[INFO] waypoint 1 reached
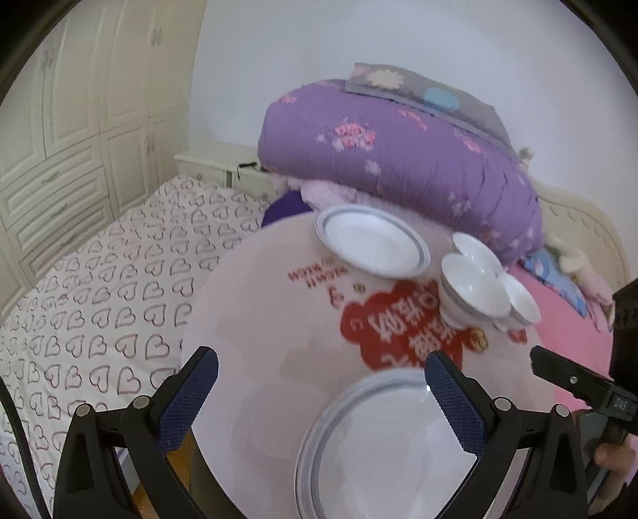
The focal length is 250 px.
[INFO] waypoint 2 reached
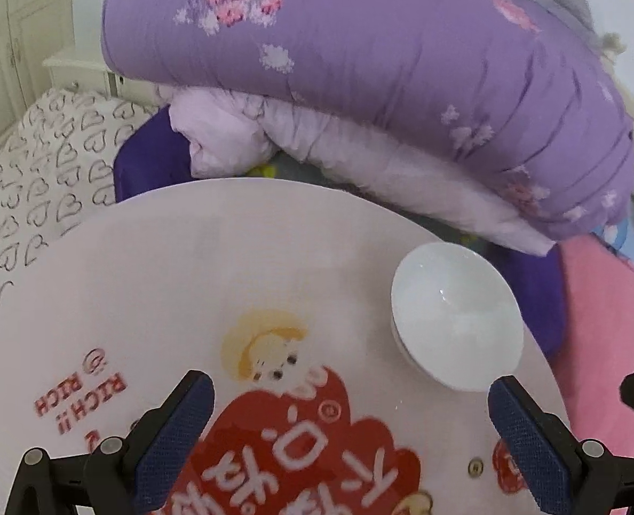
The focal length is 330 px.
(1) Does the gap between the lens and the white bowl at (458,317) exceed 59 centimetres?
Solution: No
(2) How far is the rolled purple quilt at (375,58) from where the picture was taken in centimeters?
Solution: Around 33.4 centimetres
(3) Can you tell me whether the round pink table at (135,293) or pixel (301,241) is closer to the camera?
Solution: The round pink table at (135,293)
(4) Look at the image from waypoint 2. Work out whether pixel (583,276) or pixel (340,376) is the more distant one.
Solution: Pixel (583,276)
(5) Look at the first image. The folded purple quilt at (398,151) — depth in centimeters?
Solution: Around 62.3 centimetres
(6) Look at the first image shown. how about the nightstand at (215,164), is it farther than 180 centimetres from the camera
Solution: No
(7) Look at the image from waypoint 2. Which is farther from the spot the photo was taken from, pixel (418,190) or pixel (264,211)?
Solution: Pixel (418,190)
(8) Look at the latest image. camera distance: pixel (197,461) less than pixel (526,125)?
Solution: Yes
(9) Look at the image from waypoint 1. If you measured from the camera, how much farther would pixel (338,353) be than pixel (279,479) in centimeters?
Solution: Around 10.1 centimetres
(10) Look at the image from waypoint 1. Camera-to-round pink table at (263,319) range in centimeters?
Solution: Around 26.7 centimetres
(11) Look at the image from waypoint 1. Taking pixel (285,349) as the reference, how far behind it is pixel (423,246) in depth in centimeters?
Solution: Around 19.3 centimetres
